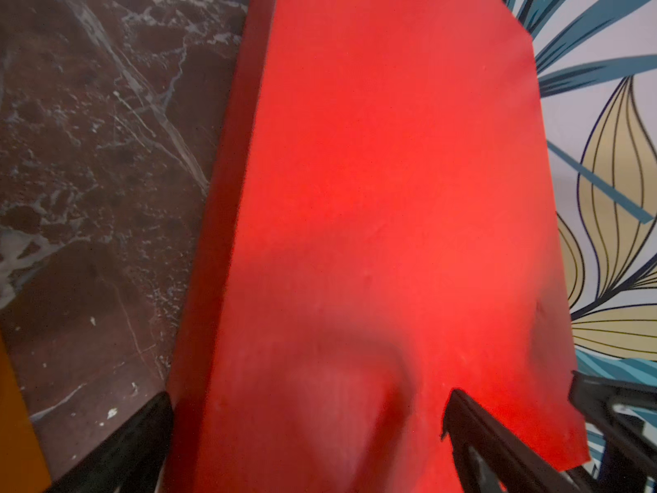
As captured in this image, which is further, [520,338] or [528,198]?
[528,198]

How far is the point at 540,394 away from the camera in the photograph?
0.17 metres

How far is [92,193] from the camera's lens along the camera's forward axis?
0.542ft

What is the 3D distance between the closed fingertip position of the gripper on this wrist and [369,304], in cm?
3.9

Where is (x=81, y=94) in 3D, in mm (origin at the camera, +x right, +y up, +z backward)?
(-164, 94, -171)

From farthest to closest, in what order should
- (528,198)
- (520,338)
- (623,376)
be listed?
(623,376), (528,198), (520,338)

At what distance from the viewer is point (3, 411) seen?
12.8 cm

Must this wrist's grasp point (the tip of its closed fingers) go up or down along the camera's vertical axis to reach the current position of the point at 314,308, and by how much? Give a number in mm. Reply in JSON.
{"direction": "up", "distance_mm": 31}

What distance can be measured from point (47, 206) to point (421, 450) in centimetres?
23.0

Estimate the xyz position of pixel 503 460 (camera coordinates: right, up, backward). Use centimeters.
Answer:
(4.3, -4.9, -7.1)

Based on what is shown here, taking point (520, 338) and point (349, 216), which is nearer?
point (349, 216)

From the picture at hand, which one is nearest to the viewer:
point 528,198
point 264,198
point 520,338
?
point 264,198

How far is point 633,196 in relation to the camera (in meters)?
0.31

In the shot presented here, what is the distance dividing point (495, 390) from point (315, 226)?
0.417 ft

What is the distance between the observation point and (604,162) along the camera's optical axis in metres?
0.32

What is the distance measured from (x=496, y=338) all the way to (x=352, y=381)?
0.335ft

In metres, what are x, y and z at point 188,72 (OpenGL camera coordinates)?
(-0.112, 0.130, -0.212)

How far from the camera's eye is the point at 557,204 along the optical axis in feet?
1.18

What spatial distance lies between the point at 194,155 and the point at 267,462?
0.20m

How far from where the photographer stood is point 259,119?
3.63 inches

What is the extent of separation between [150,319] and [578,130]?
449mm

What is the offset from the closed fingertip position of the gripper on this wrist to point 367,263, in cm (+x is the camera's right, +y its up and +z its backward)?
(2.1, 4.4, -1.4)

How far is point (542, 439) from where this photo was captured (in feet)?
0.54

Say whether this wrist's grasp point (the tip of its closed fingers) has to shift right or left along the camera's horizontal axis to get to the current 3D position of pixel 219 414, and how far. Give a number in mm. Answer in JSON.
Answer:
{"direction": "left", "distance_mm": 22}

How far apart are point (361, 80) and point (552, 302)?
190mm

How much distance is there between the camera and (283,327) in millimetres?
86
